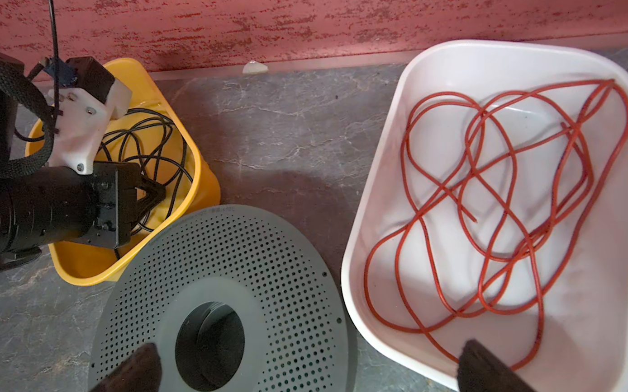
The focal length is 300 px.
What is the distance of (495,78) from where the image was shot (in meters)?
0.269

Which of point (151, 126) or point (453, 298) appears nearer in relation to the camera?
point (453, 298)

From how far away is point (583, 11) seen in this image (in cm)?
30.7

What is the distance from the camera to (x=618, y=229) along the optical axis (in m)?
0.201

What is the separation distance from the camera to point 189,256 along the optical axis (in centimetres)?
24.5

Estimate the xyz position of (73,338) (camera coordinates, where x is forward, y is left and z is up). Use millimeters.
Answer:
(317, 254, -140)

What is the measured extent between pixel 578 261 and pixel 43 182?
39.5 cm

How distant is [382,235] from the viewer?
274mm

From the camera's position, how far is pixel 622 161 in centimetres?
21.3

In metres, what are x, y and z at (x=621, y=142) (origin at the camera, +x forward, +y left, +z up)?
(0.214, -0.209, 0.034)

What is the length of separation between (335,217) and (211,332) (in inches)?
5.68

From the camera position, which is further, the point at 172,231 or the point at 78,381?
the point at 78,381

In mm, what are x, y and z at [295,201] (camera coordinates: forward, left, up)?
(317, 20, -5)

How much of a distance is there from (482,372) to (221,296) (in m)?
0.187

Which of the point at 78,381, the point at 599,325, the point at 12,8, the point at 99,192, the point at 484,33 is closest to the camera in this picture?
the point at 599,325

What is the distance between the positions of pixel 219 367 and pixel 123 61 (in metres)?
0.339

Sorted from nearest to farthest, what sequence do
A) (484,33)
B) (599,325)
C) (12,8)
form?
(599,325) → (484,33) → (12,8)

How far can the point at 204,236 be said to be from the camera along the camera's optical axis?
0.248 m

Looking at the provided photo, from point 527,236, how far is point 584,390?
96mm

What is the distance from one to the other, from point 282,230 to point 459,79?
0.206 m

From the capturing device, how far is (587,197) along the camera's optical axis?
242 mm

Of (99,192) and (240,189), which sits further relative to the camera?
(240,189)

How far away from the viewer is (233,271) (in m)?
0.233
